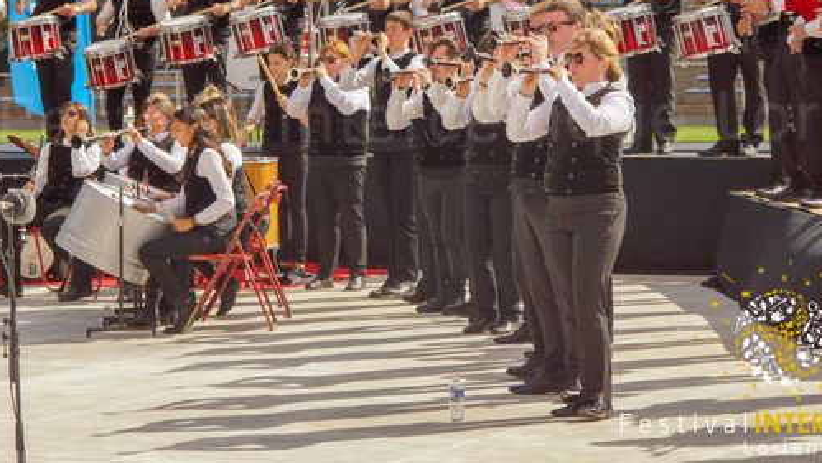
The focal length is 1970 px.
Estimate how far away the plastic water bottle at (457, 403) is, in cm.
936.7
